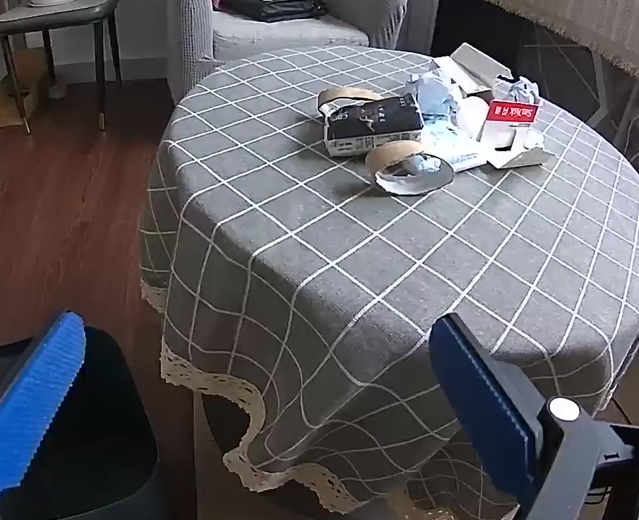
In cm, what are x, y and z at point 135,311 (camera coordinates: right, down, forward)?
(-35.6, 10.9, 80.0)

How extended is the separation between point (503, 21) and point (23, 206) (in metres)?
1.86

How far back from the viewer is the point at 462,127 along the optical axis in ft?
1.17

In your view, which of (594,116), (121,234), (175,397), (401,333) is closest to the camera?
(401,333)

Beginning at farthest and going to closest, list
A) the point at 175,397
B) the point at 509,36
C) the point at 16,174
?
the point at 509,36 → the point at 16,174 → the point at 175,397

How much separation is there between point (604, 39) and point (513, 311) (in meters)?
0.99

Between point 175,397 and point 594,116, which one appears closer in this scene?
point 175,397

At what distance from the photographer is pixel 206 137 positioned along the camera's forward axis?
31.5 cm

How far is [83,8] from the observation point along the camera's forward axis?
1000 millimetres

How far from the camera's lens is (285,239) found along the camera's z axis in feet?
0.80

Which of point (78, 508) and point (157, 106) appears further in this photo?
point (157, 106)

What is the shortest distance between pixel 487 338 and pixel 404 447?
0.307ft

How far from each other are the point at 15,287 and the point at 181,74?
0.72m

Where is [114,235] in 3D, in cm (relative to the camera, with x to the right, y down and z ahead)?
(-47.9, -4.8, 93.7)

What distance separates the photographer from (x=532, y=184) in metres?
0.33

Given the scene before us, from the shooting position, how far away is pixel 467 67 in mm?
406

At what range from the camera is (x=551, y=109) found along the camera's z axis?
47.9 cm

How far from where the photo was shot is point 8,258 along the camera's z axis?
0.82 m

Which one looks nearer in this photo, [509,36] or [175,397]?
[175,397]

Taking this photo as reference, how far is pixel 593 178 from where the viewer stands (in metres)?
0.35

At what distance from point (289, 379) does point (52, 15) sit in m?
1.32

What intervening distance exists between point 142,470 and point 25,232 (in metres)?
0.68

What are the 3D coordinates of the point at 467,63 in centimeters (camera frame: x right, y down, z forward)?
(16.3, -20.0, 40.8)
